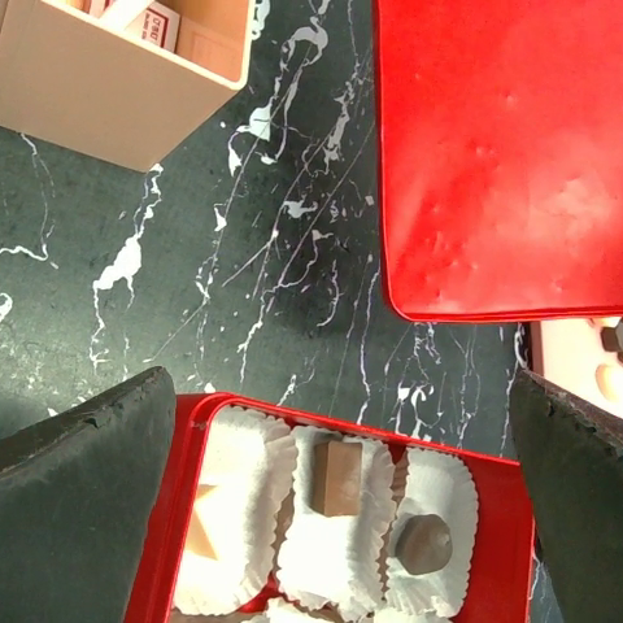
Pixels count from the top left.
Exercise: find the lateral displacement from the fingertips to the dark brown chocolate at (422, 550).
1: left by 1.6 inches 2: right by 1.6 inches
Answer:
2
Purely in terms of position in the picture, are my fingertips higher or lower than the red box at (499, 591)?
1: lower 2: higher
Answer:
2
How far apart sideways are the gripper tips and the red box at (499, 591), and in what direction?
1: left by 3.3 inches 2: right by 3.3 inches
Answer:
2
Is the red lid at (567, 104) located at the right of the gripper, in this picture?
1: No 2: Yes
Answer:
2
